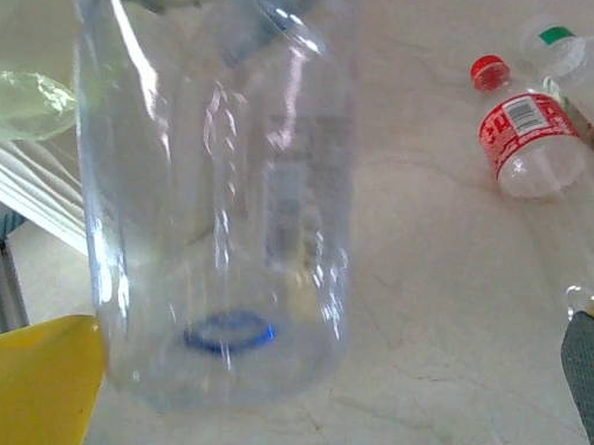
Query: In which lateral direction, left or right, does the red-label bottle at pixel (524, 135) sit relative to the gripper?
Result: right
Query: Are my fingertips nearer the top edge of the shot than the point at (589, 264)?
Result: no
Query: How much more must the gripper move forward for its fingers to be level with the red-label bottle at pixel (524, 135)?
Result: 0.214 m
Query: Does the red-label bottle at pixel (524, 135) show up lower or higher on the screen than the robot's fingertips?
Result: higher
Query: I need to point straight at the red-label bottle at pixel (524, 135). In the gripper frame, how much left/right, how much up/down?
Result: 0.127 m right, then 0.043 m down
